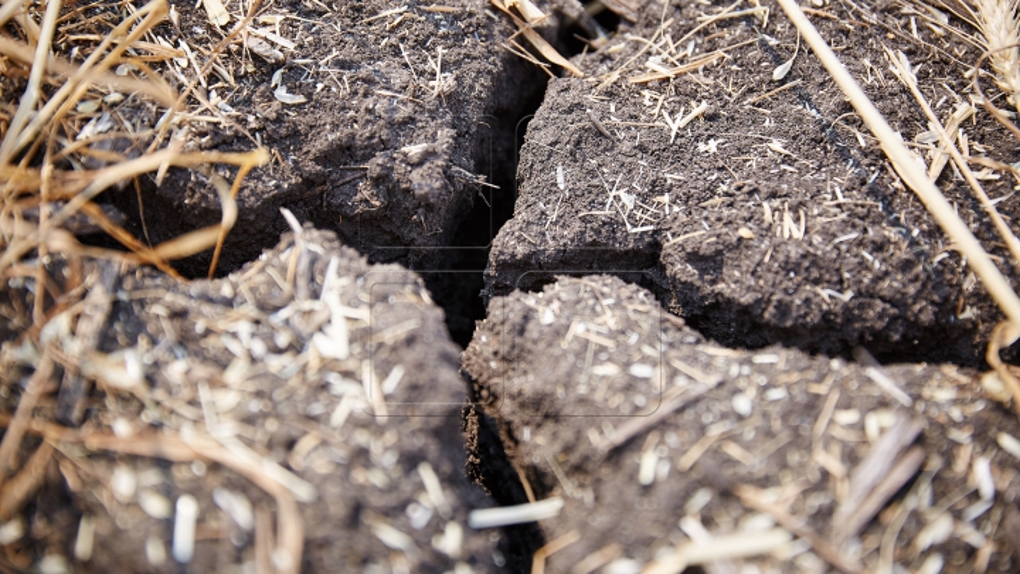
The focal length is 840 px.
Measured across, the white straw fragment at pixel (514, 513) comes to 4 mm.
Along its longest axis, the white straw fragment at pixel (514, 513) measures 24 mm.
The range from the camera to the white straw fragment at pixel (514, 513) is 208 mm.
